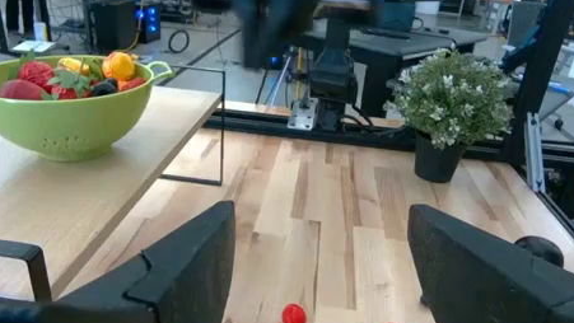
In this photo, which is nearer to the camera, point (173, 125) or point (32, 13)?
point (173, 125)

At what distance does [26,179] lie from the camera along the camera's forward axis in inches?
13.07

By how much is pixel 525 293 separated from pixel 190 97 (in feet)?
1.607

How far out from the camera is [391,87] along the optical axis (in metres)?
1.018

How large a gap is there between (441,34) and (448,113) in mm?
729

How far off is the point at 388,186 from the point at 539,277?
61.7 centimetres

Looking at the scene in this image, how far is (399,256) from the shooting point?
528 mm

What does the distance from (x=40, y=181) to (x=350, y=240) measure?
1.207 feet

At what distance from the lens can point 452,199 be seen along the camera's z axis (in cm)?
65.2

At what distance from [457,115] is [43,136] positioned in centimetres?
53.6

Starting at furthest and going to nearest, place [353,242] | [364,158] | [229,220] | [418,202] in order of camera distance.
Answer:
[364,158], [418,202], [353,242], [229,220]

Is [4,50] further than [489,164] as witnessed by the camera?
Yes

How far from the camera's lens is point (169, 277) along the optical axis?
6.6 centimetres

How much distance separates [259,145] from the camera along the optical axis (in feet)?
2.468

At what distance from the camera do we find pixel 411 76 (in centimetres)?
65.3

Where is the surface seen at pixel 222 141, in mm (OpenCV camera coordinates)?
(-110, -34, 701)

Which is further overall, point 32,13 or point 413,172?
point 32,13

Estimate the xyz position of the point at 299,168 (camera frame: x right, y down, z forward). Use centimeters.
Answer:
(2.1, 1.1, 69.6)

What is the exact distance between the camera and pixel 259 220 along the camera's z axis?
57.1 centimetres

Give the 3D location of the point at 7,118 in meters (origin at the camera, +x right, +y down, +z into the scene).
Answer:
(-0.222, -0.034, 0.322)

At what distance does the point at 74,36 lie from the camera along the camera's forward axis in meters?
3.652

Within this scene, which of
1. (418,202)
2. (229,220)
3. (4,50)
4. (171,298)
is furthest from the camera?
(4,50)

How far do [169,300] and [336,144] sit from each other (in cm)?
73.0
